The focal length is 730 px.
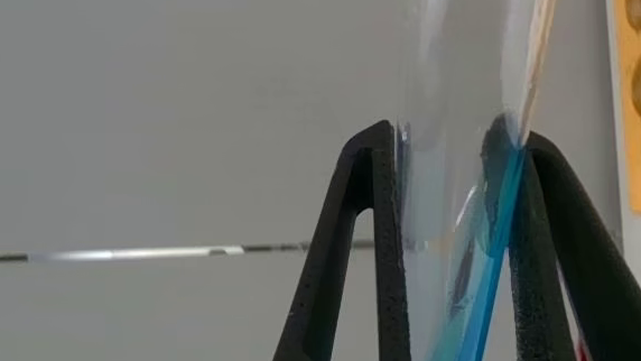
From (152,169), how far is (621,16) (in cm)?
28.1

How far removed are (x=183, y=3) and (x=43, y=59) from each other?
0.087m

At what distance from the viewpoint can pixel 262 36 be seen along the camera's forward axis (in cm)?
44.0

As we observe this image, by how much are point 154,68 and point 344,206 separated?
0.346 m

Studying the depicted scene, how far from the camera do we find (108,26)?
43.8cm

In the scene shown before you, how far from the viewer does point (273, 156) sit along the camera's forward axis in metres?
0.435

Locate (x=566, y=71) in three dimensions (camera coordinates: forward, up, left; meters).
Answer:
(0.448, 0.070, -0.157)

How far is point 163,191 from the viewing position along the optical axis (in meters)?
0.432

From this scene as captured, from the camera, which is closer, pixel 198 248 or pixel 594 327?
pixel 594 327

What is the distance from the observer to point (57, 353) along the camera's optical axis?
0.425 m

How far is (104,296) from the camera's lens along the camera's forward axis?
0.428 meters

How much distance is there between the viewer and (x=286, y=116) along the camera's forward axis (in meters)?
0.437

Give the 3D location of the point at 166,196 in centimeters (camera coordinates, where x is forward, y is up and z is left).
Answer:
(43.2, -0.9, 8.9)

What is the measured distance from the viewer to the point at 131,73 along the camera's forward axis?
437mm

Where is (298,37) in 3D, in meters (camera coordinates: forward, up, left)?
(0.441, 0.087, 0.012)

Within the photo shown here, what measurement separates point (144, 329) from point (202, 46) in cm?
16.9

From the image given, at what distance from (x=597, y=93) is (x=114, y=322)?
325 mm

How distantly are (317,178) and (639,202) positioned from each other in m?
0.227

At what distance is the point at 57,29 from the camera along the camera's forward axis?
0.437 m
